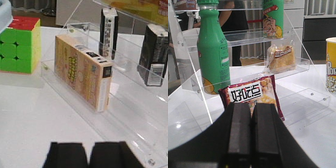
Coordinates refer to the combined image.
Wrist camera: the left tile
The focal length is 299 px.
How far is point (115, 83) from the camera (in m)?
0.585
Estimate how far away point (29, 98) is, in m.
0.514
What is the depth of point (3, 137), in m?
0.415
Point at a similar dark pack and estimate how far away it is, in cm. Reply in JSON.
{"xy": [109, 30], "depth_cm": 47.6}
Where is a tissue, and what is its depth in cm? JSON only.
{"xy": [155, 55], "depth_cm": 39.7}
